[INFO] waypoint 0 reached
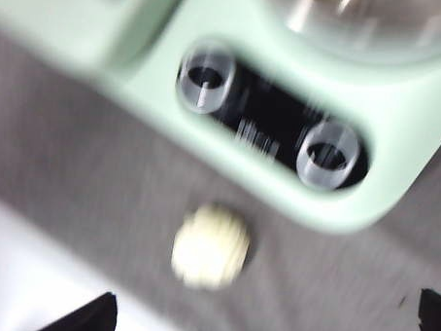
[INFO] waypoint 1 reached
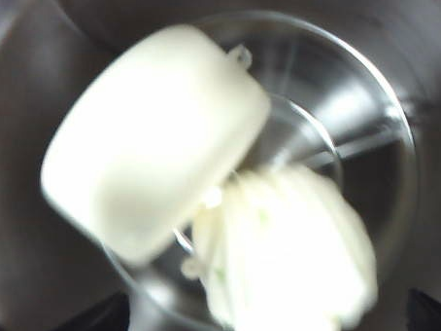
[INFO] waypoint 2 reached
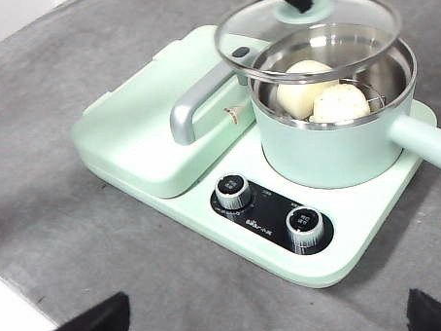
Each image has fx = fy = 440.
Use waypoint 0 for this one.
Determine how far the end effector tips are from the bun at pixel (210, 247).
19.6cm
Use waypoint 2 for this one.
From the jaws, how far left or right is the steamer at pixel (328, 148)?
right 5.3cm
